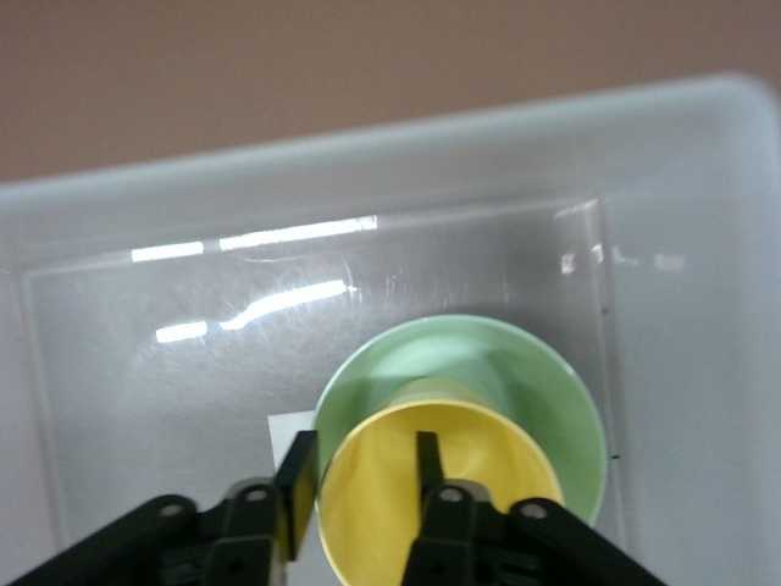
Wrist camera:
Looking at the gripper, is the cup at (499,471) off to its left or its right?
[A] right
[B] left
[A]
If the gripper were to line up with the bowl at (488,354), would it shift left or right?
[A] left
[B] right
[B]
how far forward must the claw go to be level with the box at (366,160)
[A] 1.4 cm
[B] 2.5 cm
[B]
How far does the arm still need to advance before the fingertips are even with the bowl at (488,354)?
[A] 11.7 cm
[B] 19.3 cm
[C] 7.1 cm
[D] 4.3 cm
[D]
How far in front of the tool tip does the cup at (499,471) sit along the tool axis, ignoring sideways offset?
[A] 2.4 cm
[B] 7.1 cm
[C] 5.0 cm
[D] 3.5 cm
[A]
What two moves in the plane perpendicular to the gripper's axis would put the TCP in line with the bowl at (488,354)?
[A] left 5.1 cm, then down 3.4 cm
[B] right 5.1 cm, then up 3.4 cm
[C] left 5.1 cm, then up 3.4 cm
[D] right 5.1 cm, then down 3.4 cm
[B]
